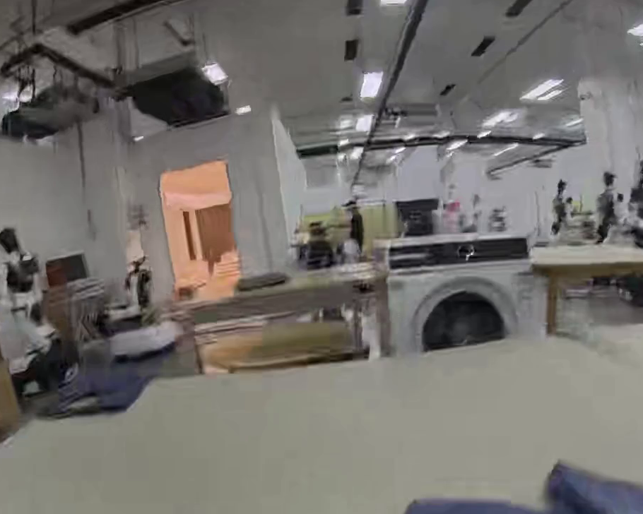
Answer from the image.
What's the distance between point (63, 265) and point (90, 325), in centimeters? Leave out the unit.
127.5

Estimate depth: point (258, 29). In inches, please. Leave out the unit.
280.1

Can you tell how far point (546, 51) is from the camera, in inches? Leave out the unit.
260.3

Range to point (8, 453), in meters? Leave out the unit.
0.635

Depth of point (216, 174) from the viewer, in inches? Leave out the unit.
255.2

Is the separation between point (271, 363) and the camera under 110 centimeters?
nope

